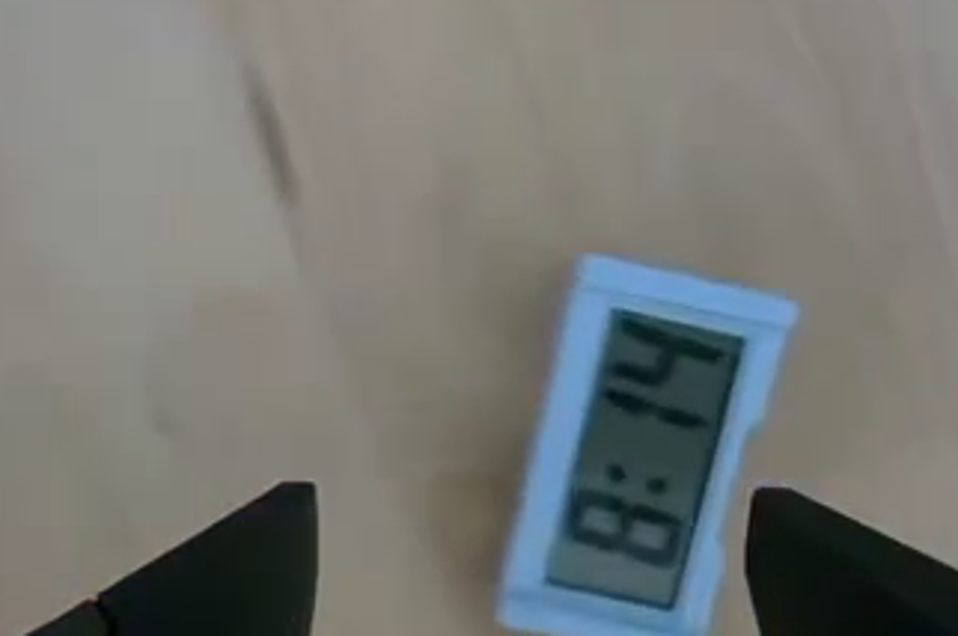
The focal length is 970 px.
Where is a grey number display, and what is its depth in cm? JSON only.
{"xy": [647, 459], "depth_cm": 16.6}
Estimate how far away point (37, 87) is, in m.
0.176
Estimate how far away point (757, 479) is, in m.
0.180
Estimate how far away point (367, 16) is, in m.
0.174
